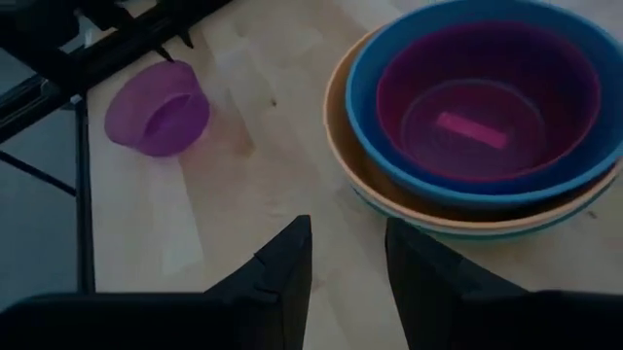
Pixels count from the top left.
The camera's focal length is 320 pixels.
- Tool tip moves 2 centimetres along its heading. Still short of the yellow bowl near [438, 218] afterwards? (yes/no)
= yes
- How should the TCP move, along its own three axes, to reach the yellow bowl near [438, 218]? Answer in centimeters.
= 5.7 to the right, 2.5 down, 5.5 forward
